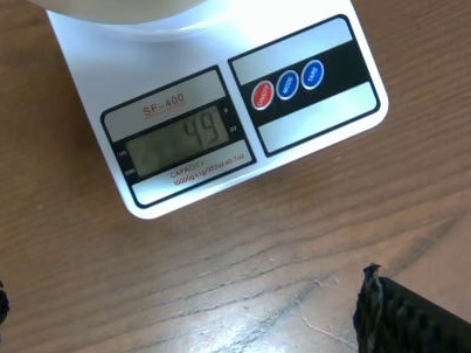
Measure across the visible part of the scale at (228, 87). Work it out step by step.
Physical size ≈ 15.0 cm
Edge pixels: (89, 120), (355, 13)
Size in pixels = √((355 − 89)² + (120 − 13)²) = 287 px
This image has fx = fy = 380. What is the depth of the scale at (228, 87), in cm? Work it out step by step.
Depth = focal length × physical size ÷ size in pixels = 380 × 15.0 ÷ 287 = 19.9 cm
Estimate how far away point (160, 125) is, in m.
0.199
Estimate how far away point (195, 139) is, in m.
0.199
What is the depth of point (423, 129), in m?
0.213
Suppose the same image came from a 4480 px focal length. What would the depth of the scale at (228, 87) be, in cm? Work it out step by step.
Depth = focal length × physical size ÷ size in pixels = 4480 × 15.0 ÷ 287 = 234.1 cm
